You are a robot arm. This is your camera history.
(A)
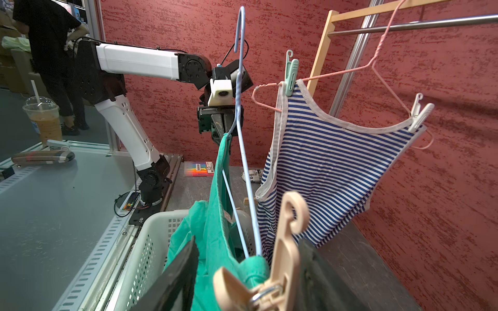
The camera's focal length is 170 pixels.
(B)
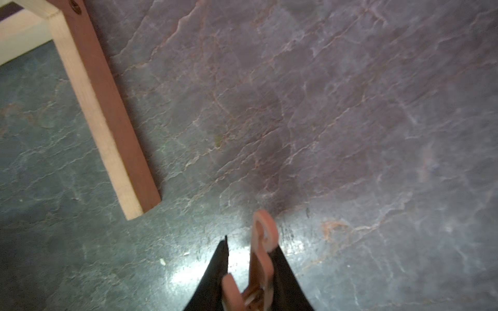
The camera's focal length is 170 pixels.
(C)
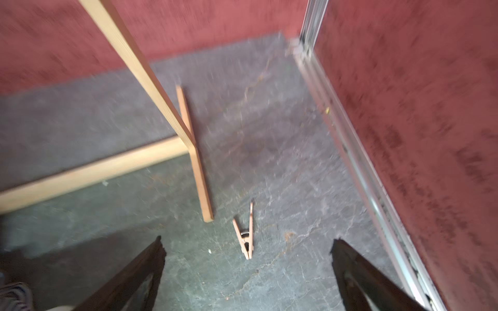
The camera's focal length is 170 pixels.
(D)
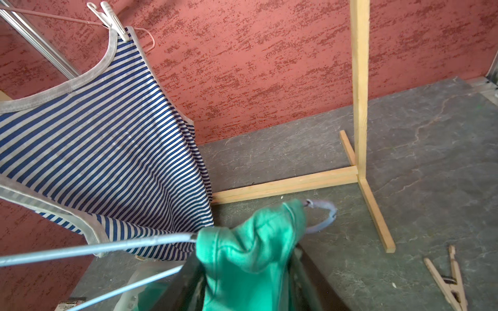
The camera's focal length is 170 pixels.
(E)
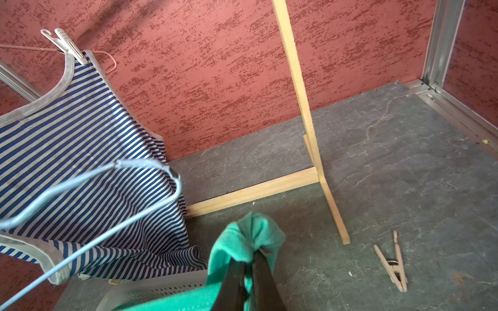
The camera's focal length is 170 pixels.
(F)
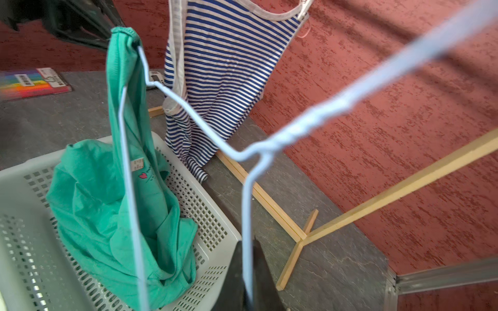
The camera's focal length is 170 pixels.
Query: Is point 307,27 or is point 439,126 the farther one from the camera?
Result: point 307,27
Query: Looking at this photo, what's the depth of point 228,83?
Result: 42.2cm
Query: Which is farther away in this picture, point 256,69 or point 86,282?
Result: point 256,69
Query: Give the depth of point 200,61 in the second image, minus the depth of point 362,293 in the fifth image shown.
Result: -13.7cm
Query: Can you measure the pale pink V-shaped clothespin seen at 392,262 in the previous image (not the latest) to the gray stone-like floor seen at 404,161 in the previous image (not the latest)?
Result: 19.5cm
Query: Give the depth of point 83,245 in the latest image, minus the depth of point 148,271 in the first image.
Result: -7.7cm
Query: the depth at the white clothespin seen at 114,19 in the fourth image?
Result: 30.9cm
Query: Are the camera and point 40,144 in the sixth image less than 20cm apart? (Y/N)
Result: N
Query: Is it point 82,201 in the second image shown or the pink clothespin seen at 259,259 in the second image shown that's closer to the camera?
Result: the pink clothespin seen at 259,259 in the second image shown
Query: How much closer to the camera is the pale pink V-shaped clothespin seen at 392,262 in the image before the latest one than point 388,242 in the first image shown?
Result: 31.4cm
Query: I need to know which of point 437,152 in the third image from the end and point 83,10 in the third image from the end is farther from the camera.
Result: point 83,10 in the third image from the end
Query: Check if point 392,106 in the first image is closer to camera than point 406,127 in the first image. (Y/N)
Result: N
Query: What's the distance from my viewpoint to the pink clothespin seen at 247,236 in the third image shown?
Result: 28.7cm
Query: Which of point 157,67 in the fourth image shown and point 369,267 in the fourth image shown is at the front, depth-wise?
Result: point 369,267 in the fourth image shown
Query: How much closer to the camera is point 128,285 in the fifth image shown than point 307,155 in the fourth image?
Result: 15.4cm
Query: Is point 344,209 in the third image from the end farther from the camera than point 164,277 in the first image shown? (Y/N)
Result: Y
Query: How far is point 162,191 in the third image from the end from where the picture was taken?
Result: 37.7cm
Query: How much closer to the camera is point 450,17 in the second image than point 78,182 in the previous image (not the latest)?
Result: 18.5cm
